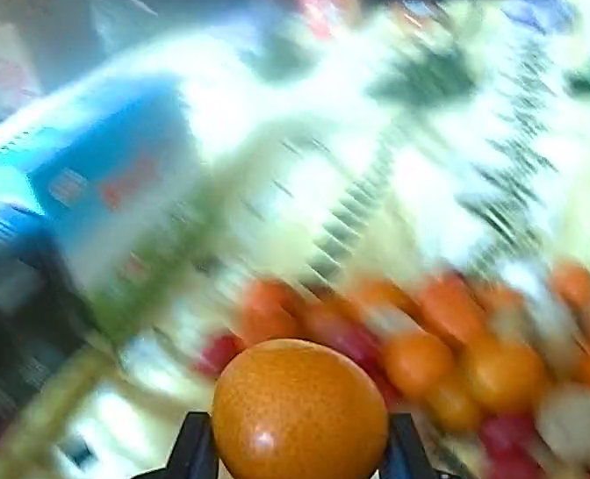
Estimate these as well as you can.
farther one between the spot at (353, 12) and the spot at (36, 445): the spot at (353, 12)
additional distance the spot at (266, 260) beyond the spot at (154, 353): 2.6 inches
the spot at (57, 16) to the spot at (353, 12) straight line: 49.0 inches
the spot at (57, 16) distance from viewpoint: 65.9 inches
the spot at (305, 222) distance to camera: 17.1 inches
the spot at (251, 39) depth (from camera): 40.4 inches
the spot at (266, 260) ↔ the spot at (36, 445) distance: 8.4 inches
